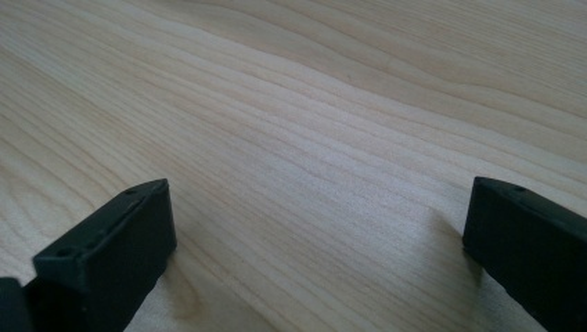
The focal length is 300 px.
Which sits further from the lens, the spot at pixel x=445, y=264 or the spot at pixel x=457, y=61? Answer: the spot at pixel x=457, y=61
Tell me how far into the scene the spot at pixel x=454, y=306 sits, measured from the camera. Answer: ~90 mm
What distance is the spot at pixel x=488, y=133 from the camera at? Answer: ~117 mm
Taking depth into account, what's the distance between the spot at pixel x=506, y=234 and the spot at pixel x=457, y=61? Answer: ~93 mm
